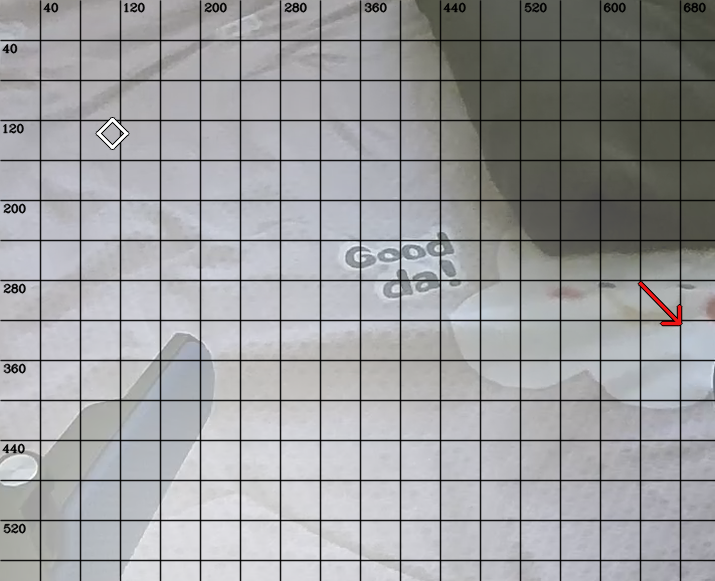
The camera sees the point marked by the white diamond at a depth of 30.9 centimetres.
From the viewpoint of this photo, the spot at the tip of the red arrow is 22.1 centimetres away.
